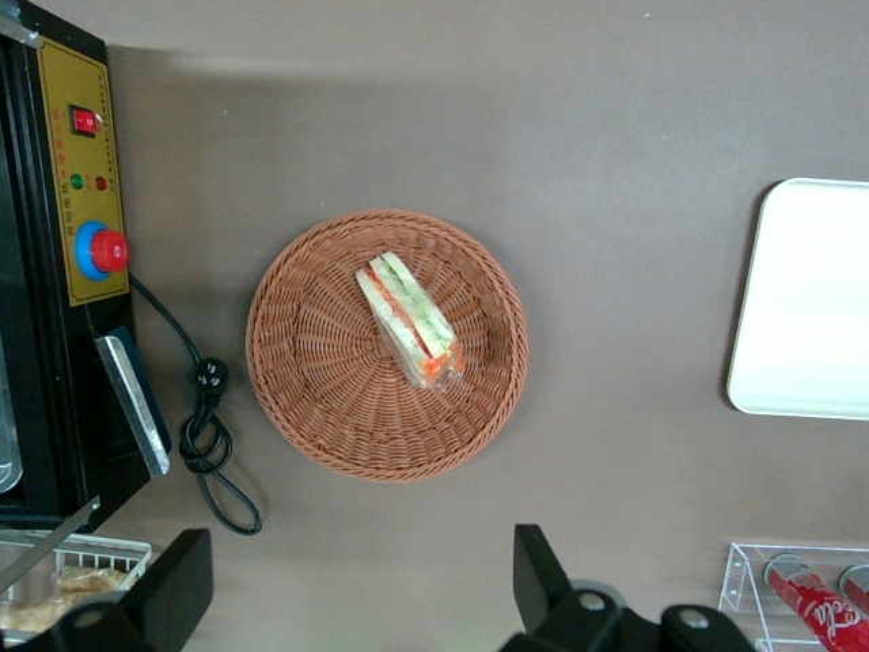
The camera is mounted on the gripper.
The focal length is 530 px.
A person faces the camera. To push the sandwich @ (410, 319) toward the red button @ (110, 250), which way should they slide it, their left or right?
Answer:
right
If the sandwich @ (410, 319) and the red button @ (110, 250) swapped places, which one would move leftward in the picture, the sandwich @ (410, 319) or the red button @ (110, 250)?
Answer:
the sandwich
